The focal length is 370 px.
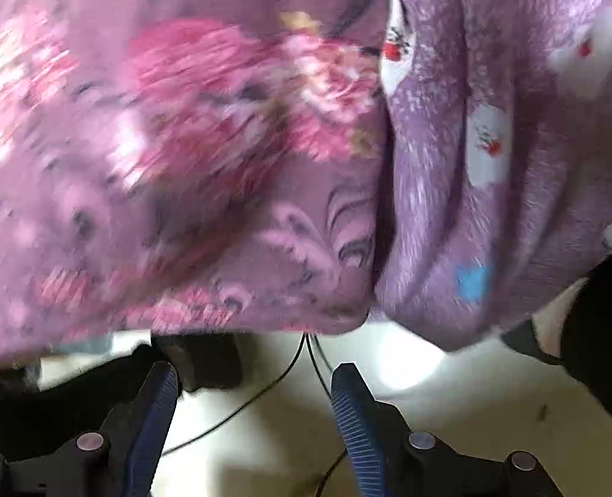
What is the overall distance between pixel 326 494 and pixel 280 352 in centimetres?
25.5

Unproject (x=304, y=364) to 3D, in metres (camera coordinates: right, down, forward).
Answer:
(0.001, 0.178, 0.550)

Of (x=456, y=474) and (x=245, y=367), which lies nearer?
(x=456, y=474)

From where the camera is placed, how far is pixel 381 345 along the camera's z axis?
470 millimetres

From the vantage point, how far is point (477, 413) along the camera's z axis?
0.389m

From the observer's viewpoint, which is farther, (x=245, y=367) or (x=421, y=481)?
(x=245, y=367)

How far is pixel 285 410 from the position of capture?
565mm

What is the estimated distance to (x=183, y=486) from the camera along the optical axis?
2.262 feet

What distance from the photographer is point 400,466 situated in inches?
2.75

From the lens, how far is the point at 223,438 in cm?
63.3

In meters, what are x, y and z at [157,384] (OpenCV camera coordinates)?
(-0.041, 0.039, 0.093)

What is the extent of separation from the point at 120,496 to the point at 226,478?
71.7 centimetres

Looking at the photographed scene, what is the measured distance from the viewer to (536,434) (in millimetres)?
336

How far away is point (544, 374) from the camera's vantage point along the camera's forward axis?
0.343 m

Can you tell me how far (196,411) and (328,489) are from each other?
318 millimetres

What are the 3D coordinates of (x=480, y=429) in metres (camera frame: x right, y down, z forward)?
(0.229, 0.217, 0.383)

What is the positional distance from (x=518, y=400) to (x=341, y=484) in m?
0.305

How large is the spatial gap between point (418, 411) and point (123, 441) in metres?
0.445

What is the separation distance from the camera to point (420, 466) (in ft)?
0.216
